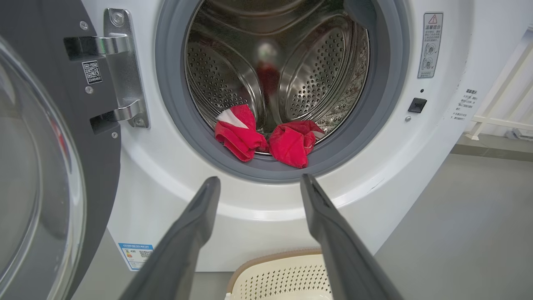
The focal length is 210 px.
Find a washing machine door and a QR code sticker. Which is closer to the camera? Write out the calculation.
Washing machine door: at (97, 166), depth ≈ 20.0 cm
QR code sticker: at (91, 72), depth ≈ 17.6 cm
Comparison: 17.6 < 20.0
Closer to the camera: QR code sticker
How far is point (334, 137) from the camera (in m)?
0.35
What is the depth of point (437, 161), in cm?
32.5
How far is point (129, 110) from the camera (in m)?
0.23
